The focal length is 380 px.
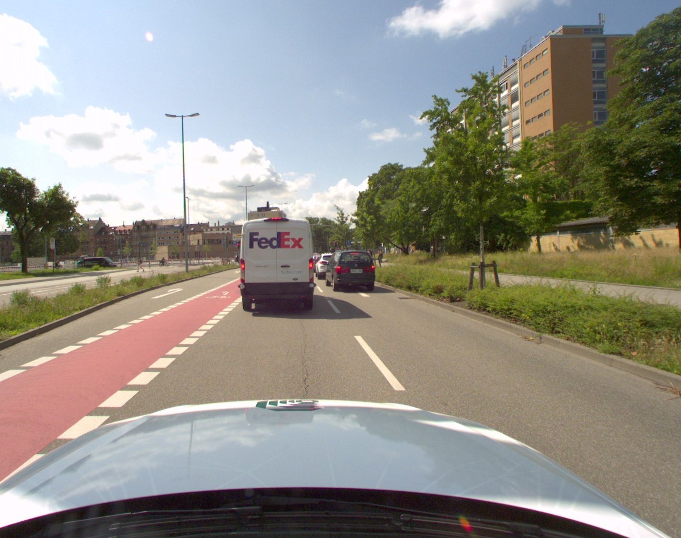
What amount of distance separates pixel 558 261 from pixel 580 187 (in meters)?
4.50

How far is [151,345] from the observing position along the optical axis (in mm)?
6346

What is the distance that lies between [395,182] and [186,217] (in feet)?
194

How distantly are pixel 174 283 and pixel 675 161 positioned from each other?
23653 mm

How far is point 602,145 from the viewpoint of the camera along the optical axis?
19533 mm

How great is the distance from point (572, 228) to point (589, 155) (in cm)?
1950

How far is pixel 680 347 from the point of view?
5488 mm

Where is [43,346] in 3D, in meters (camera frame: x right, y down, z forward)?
(-5.13, 1.33, 5.96)

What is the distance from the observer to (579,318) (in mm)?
6804

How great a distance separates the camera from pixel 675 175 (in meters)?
18.1

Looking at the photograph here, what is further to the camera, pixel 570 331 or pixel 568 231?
pixel 568 231

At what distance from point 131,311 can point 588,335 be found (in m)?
10.1

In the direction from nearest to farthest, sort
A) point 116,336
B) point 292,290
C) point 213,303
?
point 116,336, point 292,290, point 213,303

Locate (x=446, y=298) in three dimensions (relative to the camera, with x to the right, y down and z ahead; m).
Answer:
(3.08, 0.88, 12.41)

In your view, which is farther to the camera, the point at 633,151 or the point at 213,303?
the point at 633,151

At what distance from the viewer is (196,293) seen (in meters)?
15.6

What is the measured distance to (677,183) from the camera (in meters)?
17.2

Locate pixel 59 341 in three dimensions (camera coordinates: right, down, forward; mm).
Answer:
(-5139, 1321, 6340)

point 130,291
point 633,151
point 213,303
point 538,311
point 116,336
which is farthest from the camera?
point 633,151

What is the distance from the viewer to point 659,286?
42.2 feet

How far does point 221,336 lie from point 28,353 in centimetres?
315

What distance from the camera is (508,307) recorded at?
881 cm
